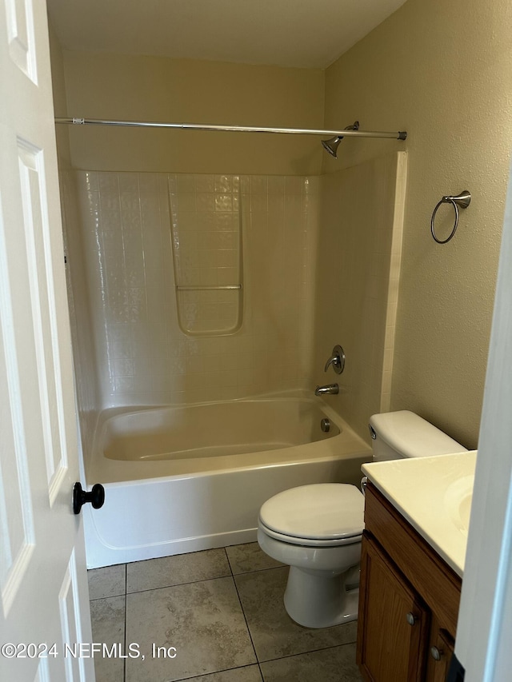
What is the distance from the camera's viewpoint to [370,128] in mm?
2305

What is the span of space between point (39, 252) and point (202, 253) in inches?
86.0

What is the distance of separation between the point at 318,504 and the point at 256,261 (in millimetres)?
1649

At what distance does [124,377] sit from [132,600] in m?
1.33

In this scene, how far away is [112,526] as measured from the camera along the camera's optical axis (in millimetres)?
2150

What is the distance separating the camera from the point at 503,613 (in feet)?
1.47

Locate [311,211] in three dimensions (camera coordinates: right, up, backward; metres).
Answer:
(0.35, 0.81, -3.03)

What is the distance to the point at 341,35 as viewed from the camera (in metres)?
2.32

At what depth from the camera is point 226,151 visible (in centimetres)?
286

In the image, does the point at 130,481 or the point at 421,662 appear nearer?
the point at 421,662

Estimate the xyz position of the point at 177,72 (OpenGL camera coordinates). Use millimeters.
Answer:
(-435, 1484, -2689)

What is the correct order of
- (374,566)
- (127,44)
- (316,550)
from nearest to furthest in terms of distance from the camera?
(374,566)
(316,550)
(127,44)

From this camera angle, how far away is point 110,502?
6.95 ft

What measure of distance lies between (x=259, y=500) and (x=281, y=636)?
23.8 inches

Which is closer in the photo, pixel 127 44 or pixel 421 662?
pixel 421 662

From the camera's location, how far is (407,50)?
1.95m

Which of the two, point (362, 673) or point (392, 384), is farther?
point (392, 384)

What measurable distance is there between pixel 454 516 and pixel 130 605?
1.40 m

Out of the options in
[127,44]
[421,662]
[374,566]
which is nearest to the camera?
[421,662]

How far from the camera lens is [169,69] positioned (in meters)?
2.68

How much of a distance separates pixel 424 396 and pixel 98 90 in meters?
2.29

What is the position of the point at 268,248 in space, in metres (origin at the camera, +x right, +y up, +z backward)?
(0.08, 0.58, -3.03)

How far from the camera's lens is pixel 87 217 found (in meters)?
2.73
